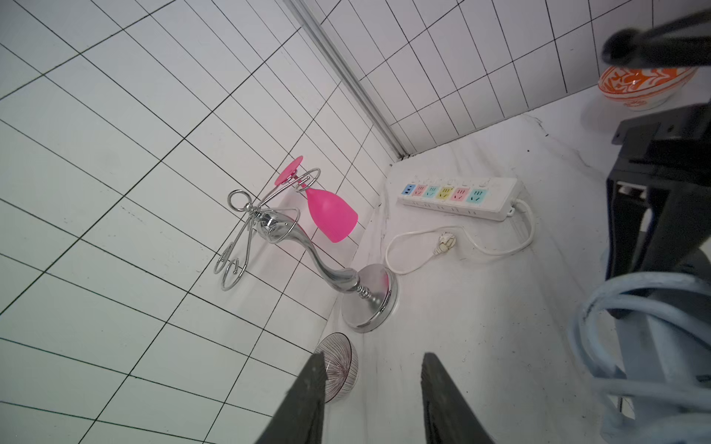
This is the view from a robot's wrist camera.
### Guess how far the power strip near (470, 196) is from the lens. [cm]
50

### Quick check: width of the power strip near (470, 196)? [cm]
8

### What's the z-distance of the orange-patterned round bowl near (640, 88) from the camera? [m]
0.41

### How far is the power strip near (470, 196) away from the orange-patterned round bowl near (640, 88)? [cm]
30

